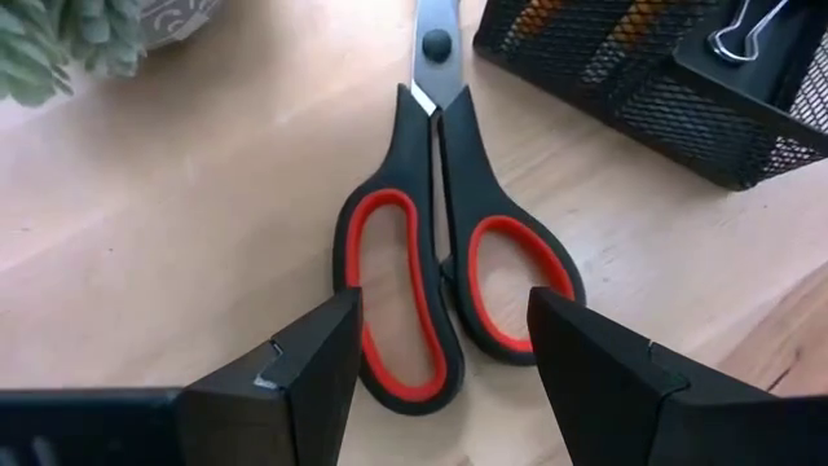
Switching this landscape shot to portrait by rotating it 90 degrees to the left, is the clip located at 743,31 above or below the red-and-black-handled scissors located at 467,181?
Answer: above
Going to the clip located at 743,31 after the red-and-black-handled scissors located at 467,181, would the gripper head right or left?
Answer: right
